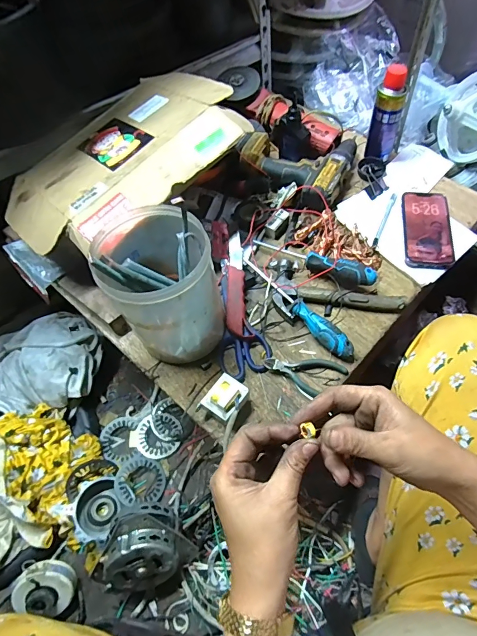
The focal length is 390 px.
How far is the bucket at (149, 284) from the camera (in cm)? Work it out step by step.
Edges: (168, 204), (168, 363)
Actual span across the line of sight ~ 21.1 cm
Span in pixels = 363 - 204 = 159 px
Distance from the camera = focal length * actual span / span in pixels = 390 * 21.1 / 159 = 51.8 cm
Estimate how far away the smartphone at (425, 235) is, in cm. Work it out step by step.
Edges: (425, 193), (430, 268)
Actual span across the line of sight ~ 12.9 cm
Span in pixels = sqrt((430 - 425)**2 + (268 - 193)**2) = 75 px
Distance from the camera = focal length * actual span / span in pixels = 390 * 12.9 / 75 = 67.1 cm
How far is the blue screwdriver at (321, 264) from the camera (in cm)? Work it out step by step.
Edges: (252, 242), (377, 280)
Actual span across the line of sight ~ 21.0 cm
Span in pixels = sqrt((377 - 252)**2 + (280 - 242)**2) = 131 px
Distance from the camera = focal length * actual span / span in pixels = 390 * 21.0 / 131 = 62.5 cm
